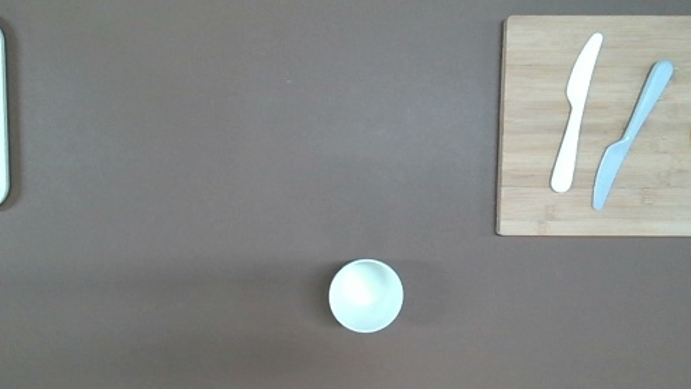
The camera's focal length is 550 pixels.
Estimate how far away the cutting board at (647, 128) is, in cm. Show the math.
Physical span ≈ 24.1 cm
Edges: (647, 16), (647, 234)
Apparent span = 234 − 16 = 218 px
Depth = focal length × physical span / apparent span = 550 × 24.1 / 218 = 60.8 cm
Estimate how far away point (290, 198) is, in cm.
62.9
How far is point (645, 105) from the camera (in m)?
0.600
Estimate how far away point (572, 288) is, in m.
0.642
